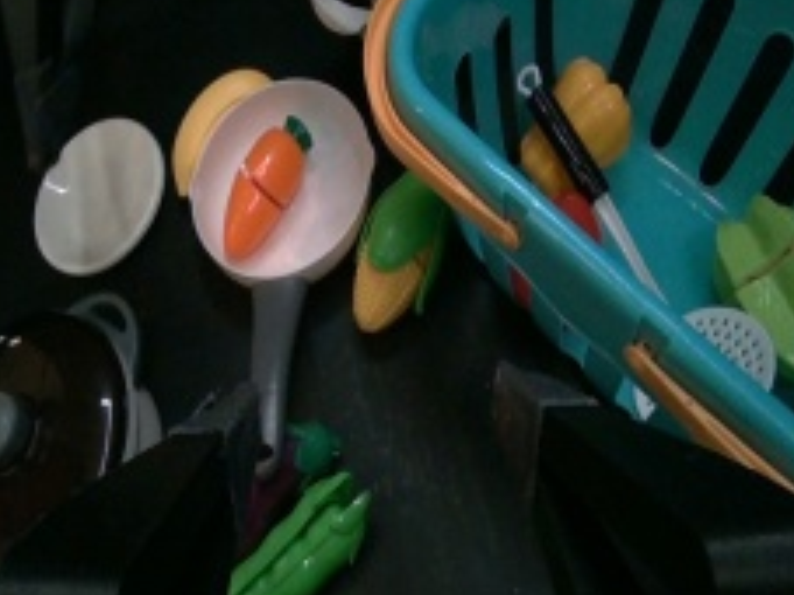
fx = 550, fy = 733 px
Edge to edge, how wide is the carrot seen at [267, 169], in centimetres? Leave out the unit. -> 3
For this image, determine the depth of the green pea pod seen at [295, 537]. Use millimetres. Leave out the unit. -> 282
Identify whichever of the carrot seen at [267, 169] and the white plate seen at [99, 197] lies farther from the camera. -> white plate
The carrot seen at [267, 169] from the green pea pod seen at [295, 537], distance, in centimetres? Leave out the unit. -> 17
